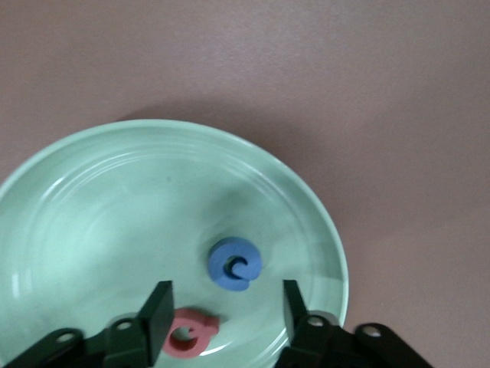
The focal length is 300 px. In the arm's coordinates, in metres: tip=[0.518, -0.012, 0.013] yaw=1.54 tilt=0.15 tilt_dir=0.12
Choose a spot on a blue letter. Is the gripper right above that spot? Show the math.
Blue letter: pixel (236, 264)
Where the gripper would land: (227, 281)
Gap right in the image ≈ 0.006 m
Gap up in the image ≈ 0.010 m
Image right, in the arm's axes = (cos(yaw), sin(yaw)) = (cos(1.54), sin(1.54)) = (0.031, 1.000)
Image up, in the arm's axes = (-sin(yaw), cos(yaw)) = (-1.000, 0.031)
Move = gap right × image right + gap up × image up = 0.006 × (0.031, 1.000) + 0.010 × (-1.000, 0.031) = (-0.010, 0.006) m
Target = tip + move = (0.518, -0.012) + (-0.010, 0.006) = (0.508, -0.006) m
Distance to move = √((-0.010)² + 0.006²) = 0.012 m
Lined up (within 0.02 m)? 0.012 < 0.02, so yes
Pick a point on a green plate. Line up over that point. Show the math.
Green plate: pixel (92, 230)
Where the gripper would land: (227, 281)
Gap right in the image ≈ -0.076 m
Gap up in the image ≈ 0.033 m
Image right, in the arm's axes = (cos(yaw), sin(yaw)) = (cos(1.54), sin(1.54)) = (0.031, 1.000)
Image up, in the arm's axes = (-sin(yaw), cos(yaw)) = (-1.000, 0.031)
Move = gap right × image right + gap up × image up = -0.076 × (0.031, 1.000) + 0.033 × (-1.000, 0.031) = (-0.035, -0.075) m
Target = tip + move = (0.518, -0.012) + (-0.035, -0.075) = (0.483, -0.087) m
Distance to move = √((-0.035)² + (-0.075)²) = 0.083 m
Lined up to begin with (within 0.02 m)? 0.083 ≥ 0.02, so no
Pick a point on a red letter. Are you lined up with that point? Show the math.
Red letter: pixel (190, 335)
Where the gripper would land: (227, 281)
Gap right in the image ≈ -0.025 m
Gap up in the image ≈ -0.039 m
Image right, in the arm's axes = (cos(yaw), sin(yaw)) = (cos(1.54), sin(1.54)) = (0.031, 1.000)
Image up, in the arm's axes = (-sin(yaw), cos(yaw)) = (-1.000, 0.031)
Move = gap right × image right + gap up × image up = -0.025 × (0.031, 1.000) + (-0.039) × (-1.000, 0.031) = (0.038, -0.026) m
Target = tip + move = (0.518, -0.012) + (0.038, -0.026) = (0.556, -0.038) m
Distance to move = √(0.038² + (-0.026)²) = 0.046 m
Lined up (within 0.02 m)? 0.046 ≥ 0.02, so no
